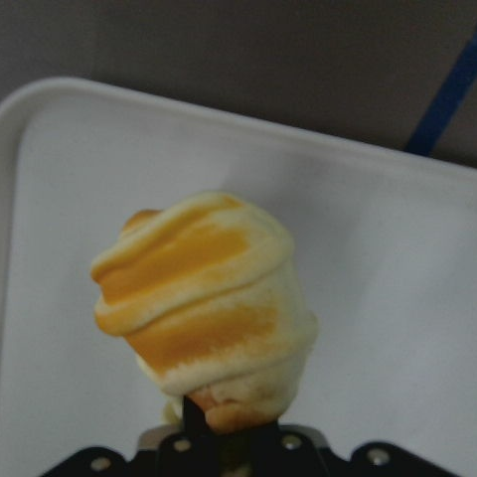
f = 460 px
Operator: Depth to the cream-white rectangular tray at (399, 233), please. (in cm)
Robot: 18.3 cm, roughly.
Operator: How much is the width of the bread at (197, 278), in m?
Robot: That'd be about 0.066 m.
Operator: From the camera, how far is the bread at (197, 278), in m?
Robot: Looks like 0.119 m.
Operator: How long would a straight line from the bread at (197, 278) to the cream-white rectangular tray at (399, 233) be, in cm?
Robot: Somewhere around 10.4 cm.
